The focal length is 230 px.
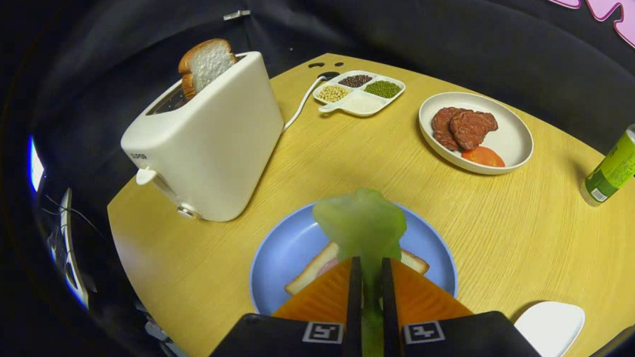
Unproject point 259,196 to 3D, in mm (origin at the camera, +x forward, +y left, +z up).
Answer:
(318, 81, -28)

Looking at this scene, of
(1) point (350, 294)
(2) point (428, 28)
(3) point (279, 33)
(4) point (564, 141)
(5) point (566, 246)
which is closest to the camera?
(1) point (350, 294)

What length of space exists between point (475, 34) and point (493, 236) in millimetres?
490

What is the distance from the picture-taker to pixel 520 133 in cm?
28.5

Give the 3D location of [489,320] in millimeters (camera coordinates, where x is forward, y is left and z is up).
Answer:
(52, -56, -61)

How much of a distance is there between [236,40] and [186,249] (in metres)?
0.84

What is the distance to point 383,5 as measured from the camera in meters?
0.43

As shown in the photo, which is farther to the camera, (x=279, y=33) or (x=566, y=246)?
(x=279, y=33)

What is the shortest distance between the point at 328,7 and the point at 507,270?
2.745 feet

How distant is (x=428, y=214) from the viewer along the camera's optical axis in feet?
0.84

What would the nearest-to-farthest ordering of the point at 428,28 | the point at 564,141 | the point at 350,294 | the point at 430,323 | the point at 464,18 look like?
the point at 430,323 → the point at 350,294 → the point at 564,141 → the point at 464,18 → the point at 428,28

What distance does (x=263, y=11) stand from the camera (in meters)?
0.65

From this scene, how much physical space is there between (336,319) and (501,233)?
252mm

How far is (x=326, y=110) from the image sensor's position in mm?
383

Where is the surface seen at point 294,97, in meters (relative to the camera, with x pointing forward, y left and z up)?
(0.475, 0.056, 0.197)

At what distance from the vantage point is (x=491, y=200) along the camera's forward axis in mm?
244

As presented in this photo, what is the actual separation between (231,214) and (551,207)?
0.45 metres

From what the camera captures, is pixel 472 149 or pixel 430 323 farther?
pixel 472 149

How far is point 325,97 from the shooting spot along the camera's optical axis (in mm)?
428

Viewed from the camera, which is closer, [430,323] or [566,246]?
[430,323]

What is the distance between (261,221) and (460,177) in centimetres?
27.5

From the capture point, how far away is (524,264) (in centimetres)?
17.7

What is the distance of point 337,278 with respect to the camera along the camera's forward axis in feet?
0.39
